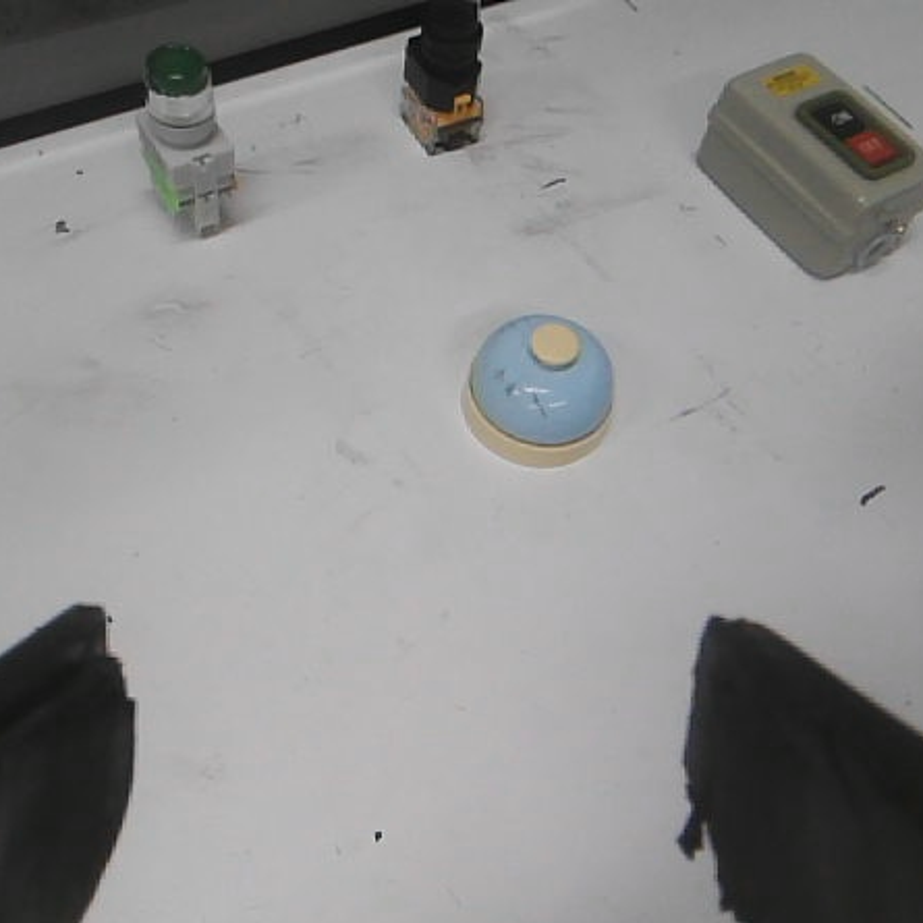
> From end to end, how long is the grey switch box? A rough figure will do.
4 inches
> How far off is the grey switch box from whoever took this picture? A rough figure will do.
18 inches
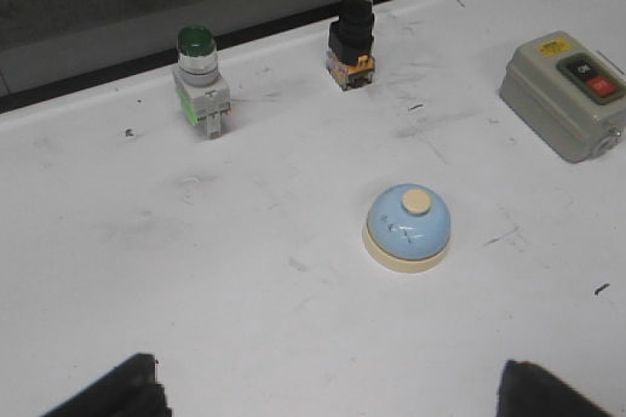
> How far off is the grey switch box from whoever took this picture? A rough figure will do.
18 inches
